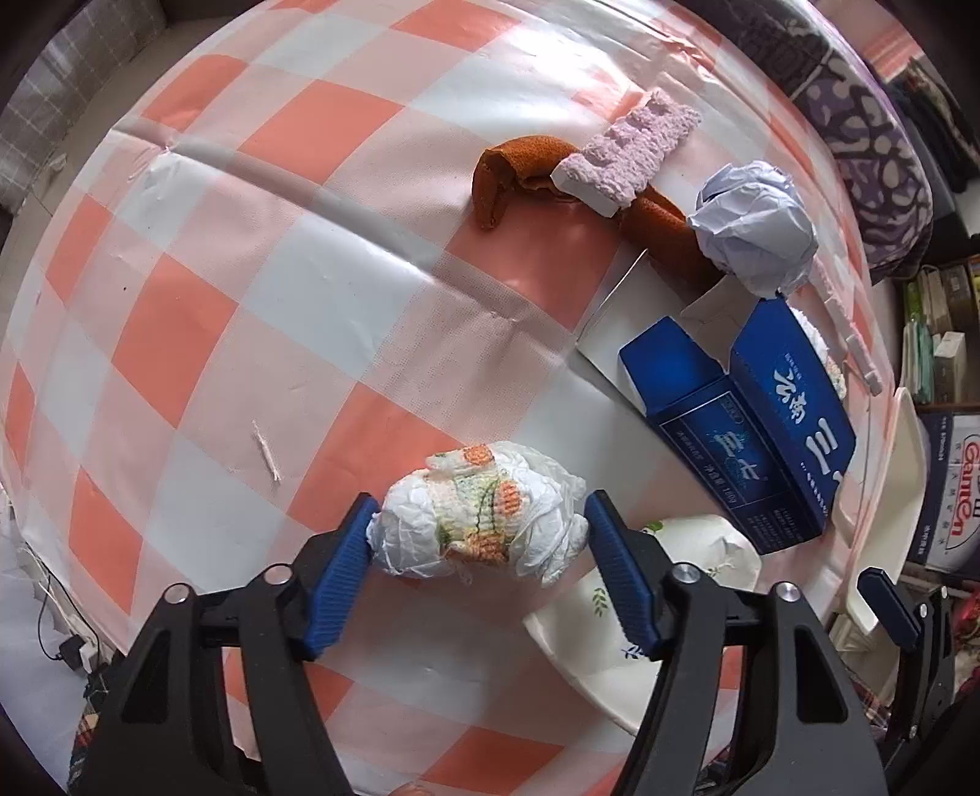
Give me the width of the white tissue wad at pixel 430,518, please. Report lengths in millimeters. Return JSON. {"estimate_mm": 32}
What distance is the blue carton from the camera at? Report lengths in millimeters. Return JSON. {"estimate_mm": 105}
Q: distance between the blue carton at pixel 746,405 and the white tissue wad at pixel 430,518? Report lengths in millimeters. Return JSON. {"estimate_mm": 107}
